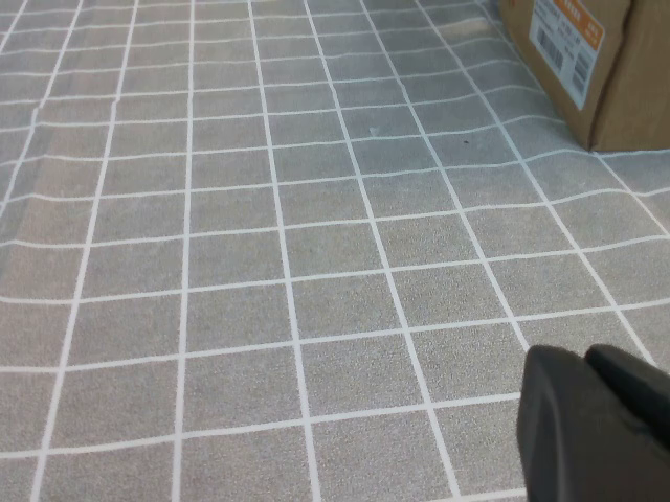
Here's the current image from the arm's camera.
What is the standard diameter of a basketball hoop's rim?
About 46 centimetres (18 inches)
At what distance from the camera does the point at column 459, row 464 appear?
It's roughly 0.230 m from the lens.
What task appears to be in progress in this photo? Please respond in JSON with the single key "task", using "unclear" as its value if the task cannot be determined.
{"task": "unclear"}
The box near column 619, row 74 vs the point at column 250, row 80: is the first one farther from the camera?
Nope.
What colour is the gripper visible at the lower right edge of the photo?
Dark grey or black
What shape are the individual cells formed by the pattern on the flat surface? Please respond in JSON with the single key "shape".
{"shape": "square"}
